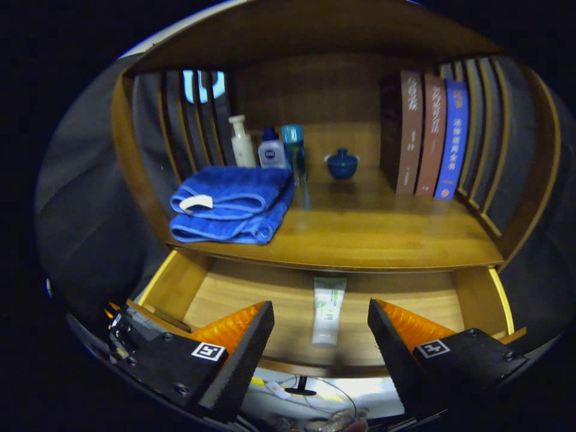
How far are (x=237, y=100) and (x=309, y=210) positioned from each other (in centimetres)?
40.9

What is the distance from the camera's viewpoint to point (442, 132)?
0.22 metres

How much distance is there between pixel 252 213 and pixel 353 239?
140 millimetres

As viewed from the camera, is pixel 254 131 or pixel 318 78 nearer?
pixel 318 78

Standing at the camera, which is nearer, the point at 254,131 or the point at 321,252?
the point at 321,252

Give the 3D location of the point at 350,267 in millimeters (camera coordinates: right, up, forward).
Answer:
(68, -66, 203)

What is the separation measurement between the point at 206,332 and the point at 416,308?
11.24 inches

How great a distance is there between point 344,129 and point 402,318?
0.46 meters

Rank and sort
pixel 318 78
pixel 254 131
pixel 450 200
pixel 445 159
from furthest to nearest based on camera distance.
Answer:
pixel 254 131 > pixel 318 78 > pixel 450 200 > pixel 445 159

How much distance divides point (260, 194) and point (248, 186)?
1.40 inches

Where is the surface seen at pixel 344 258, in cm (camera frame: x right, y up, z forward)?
(6.5, -5.7, 21.5)

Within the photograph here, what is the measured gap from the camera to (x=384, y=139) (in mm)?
374

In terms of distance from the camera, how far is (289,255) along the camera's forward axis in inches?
9.27

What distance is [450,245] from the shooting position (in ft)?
0.62

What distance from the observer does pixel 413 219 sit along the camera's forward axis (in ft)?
0.83

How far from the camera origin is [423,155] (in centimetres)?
25.9

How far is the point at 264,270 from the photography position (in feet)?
1.16

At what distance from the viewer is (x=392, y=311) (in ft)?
0.34

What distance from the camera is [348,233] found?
0.25m

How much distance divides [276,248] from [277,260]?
24 millimetres

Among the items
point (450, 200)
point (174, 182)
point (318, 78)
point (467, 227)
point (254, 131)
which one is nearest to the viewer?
point (467, 227)

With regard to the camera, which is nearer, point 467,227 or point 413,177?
point 467,227

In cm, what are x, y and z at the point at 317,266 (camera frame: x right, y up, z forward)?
(3.2, -6.6, 21.6)
